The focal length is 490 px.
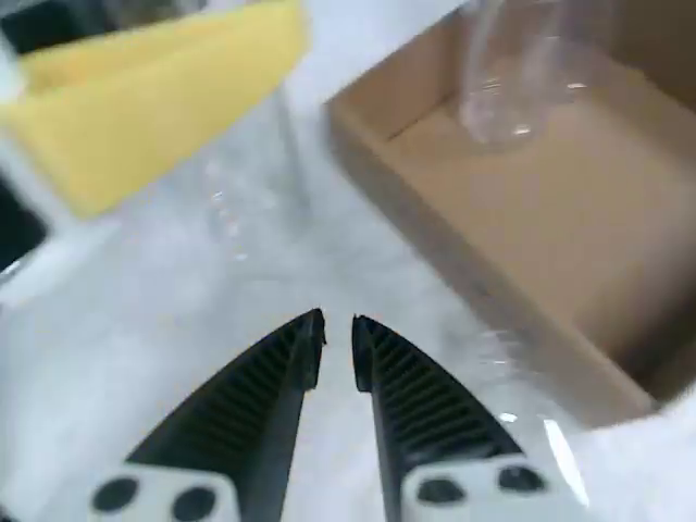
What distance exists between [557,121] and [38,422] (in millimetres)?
292

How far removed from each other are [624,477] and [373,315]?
0.118 m

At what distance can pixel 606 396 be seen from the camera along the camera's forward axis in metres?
0.168

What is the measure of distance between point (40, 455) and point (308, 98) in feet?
0.732

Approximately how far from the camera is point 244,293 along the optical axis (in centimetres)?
23.8

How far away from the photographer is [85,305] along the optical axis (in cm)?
24.2

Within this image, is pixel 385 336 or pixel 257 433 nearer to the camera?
pixel 257 433

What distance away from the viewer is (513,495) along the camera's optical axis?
75 millimetres

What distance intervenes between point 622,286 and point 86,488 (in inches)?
8.47

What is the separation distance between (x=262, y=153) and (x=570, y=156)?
6.42 inches

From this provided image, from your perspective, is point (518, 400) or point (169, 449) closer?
point (169, 449)

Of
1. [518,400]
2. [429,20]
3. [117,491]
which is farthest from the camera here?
[429,20]

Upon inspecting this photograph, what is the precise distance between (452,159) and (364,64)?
3.38 inches

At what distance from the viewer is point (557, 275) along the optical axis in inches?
8.82

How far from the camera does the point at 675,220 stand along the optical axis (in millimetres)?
228

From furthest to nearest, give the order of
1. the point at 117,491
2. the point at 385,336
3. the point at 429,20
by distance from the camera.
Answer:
the point at 429,20 > the point at 385,336 > the point at 117,491

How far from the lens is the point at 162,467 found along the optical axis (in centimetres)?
8.1

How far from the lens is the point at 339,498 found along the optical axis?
7.69 inches

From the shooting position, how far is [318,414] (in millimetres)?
210

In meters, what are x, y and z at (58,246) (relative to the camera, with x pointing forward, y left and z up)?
(0.257, 0.157, 0.008)

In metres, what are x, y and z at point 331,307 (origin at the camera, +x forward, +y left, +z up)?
(0.231, 0.013, -0.022)

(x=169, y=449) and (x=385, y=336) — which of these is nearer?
(x=169, y=449)

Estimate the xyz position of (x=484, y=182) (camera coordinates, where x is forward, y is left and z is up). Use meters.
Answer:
(0.250, -0.064, 0.040)
